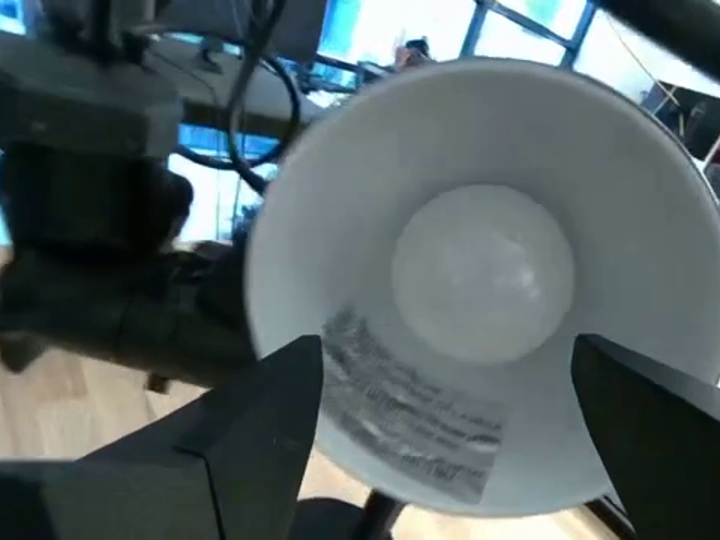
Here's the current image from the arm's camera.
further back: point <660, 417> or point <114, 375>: point <114, 375>
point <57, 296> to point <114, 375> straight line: 34.2 centimetres
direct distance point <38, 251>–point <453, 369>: 17.4 centimetres
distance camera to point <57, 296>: 21.1 centimetres
